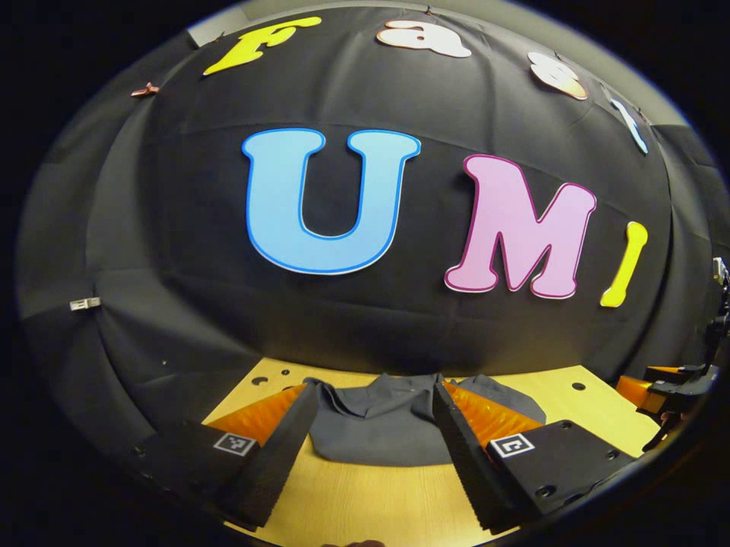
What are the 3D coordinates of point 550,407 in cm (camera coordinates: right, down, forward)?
(48.5, 40.1, 40.2)

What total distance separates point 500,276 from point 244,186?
561 millimetres

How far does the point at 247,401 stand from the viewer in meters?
0.45

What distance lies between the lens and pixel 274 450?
0.07 metres

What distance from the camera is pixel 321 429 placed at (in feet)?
1.27

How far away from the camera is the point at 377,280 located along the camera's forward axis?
1.544 ft

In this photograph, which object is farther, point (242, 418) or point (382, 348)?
point (382, 348)

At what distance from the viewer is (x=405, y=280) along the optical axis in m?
0.47

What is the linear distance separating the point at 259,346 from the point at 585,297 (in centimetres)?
89.2

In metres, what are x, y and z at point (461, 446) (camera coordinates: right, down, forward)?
(0.042, 0.088, 0.076)

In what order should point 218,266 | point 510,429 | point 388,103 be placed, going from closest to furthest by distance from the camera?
point 510,429 < point 388,103 < point 218,266

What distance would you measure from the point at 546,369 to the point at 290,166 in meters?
0.94

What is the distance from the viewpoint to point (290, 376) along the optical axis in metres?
0.58

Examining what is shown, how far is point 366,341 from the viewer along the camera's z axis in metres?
0.55

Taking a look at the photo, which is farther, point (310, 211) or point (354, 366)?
point (354, 366)

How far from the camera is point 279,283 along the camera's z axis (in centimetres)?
49.3

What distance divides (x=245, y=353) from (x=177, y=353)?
0.719 ft

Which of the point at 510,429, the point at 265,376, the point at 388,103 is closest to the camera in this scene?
the point at 510,429

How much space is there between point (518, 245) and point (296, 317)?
0.51m

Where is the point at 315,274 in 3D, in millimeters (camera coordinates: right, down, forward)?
(-97, 2, 473)

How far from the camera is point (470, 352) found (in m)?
0.53

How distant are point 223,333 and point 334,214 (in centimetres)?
49.3

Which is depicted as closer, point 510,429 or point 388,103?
point 510,429
